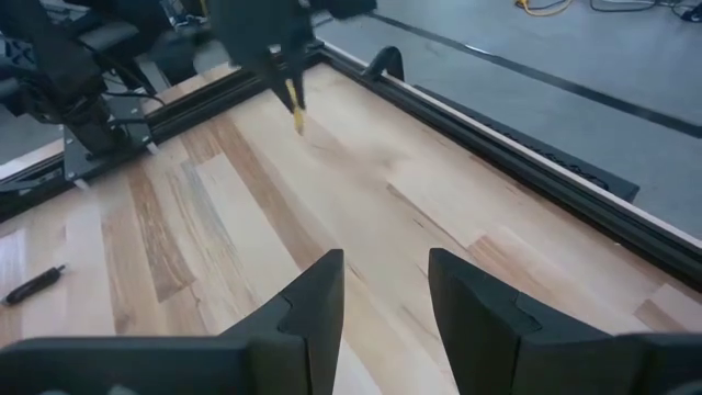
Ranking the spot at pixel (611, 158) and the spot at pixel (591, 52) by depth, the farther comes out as the spot at pixel (591, 52).
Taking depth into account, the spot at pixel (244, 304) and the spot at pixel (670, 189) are 1.636m apart.
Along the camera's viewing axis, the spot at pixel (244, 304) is 0.327m out.
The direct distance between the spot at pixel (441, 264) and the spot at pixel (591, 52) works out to 2.509m.
